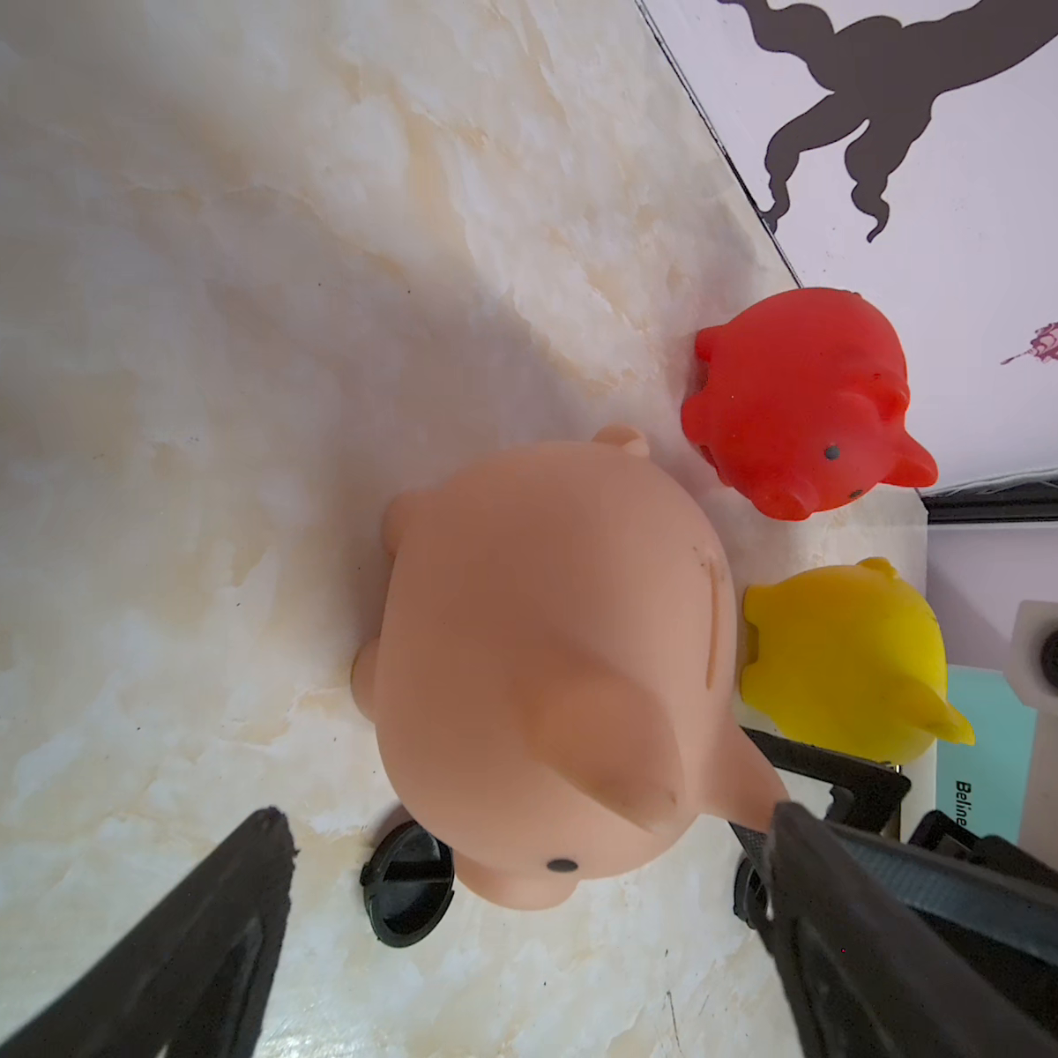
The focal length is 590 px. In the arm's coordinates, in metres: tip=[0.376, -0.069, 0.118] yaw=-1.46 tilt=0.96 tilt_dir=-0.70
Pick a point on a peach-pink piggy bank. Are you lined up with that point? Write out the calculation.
Peach-pink piggy bank: pixel (507, 585)
Going straight down, the gripper lands at: (260, 734)
Gap right in the image ≈ 0.020 m
Gap up in the image ≈ 0.039 m
Image right, in the arm's axes = (cos(yaw), sin(yaw)) = (cos(-1.46), sin(-1.46)) = (0.111, -0.994)
Image up, in the arm's axes = (-sin(yaw), cos(yaw)) = (0.994, 0.111)
Move = gap right × image right + gap up × image up = 0.020 × (0.111, -0.994) + 0.039 × (0.994, 0.111) = (0.041, -0.016) m
Goal = tip + move = (0.376, -0.069) + (0.041, -0.016) = (0.417, -0.085) m
Length of the move = √(0.041² + (-0.016)²) = 0.044 m
Lined up (within 0.02 m)? 0.044 ≥ 0.02, so no
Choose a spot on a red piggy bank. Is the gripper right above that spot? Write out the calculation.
Red piggy bank: pixel (794, 409)
Going straight down, the gripper lands at: (260, 734)
Gap right in the image ≈ 0.222 m
Gap up in the image ≈ 0.118 m
Image right, in the arm's axes = (cos(yaw), sin(yaw)) = (cos(-1.46), sin(-1.46)) = (0.111, -0.994)
Image up, in the arm's axes = (-sin(yaw), cos(yaw)) = (0.994, 0.111)
Move = gap right × image right + gap up × image up = 0.222 × (0.111, -0.994) + 0.118 × (0.994, 0.111) = (0.142, -0.208) m
Goal = tip + move = (0.376, -0.069) + (0.142, -0.208) = (0.518, -0.277) m
Length of the move = √(0.142² + (-0.208)²) = 0.252 m
Lined up (within 0.02 m)? 0.252 ≥ 0.02, so no
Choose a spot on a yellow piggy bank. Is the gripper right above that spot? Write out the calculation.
Yellow piggy bank: pixel (842, 674)
Going straight down, the gripper lands at: (260, 734)
Gap right in the image ≈ 0.296 m
Gap up in the image ≈ -0.008 m (as if seen from straight overhead; perspective puts the point's pixel above the landing spot)
Image right, in the arm's axes = (cos(yaw), sin(yaw)) = (cos(-1.46), sin(-1.46)) = (0.111, -0.994)
Image up, in the arm's axes = (-sin(yaw), cos(yaw)) = (0.994, 0.111)
Move = gap right × image right + gap up × image up = 0.296 × (0.111, -0.994) + (-0.008) × (0.994, 0.111) = (0.025, -0.295) m
Goal = tip + move = (0.376, -0.069) + (0.025, -0.295) = (0.401, -0.364) m
Length of the move = √(0.025² + (-0.295)²) = 0.296 m
Lined up (within 0.02 m)? 0.296 ≥ 0.02, so no
